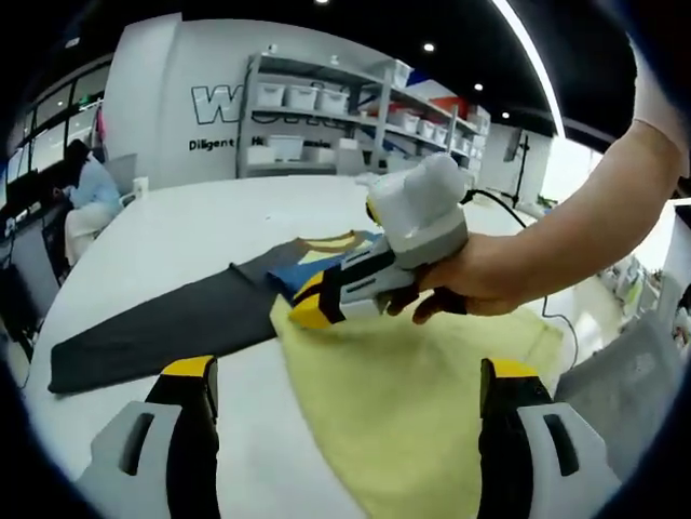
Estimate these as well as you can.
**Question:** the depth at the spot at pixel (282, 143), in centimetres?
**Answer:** It's 205.2 centimetres away.

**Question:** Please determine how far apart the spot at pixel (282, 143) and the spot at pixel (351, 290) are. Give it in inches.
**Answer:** About 91.1 inches.

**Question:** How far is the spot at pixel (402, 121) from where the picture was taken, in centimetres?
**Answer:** I'd say 261.2 centimetres.

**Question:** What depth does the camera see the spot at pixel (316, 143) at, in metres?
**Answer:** It's roughly 2.644 metres from the lens.

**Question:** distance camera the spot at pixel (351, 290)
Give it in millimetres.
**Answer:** It's about 197 millimetres away.

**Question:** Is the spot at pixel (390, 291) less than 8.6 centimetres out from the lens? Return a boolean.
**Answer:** False

